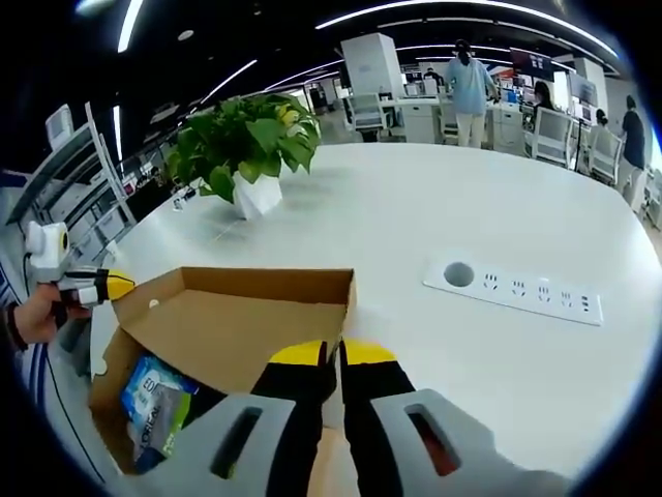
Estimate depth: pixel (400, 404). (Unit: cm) about 5 cm
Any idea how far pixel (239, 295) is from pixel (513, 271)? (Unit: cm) about 38 cm
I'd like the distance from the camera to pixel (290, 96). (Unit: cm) about 37 cm
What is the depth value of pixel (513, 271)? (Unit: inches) about 8 in
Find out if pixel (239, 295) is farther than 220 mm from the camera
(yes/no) yes
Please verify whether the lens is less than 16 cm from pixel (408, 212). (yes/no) no
